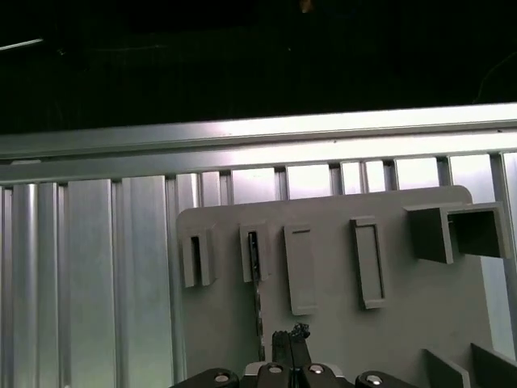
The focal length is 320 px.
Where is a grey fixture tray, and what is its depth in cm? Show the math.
Location: (377, 270)
Edges: (183, 304), (482, 283)
Size in the image = √((482 - 183)² + (304 - 283)²) = 300 px
True size ≈ 20.8 cm
Distance = focal length · true size / size in the image = 320 · 20.8 / 300 = 22.2 cm
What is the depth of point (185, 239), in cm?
19.7
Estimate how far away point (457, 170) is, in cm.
23.2
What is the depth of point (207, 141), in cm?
22.9
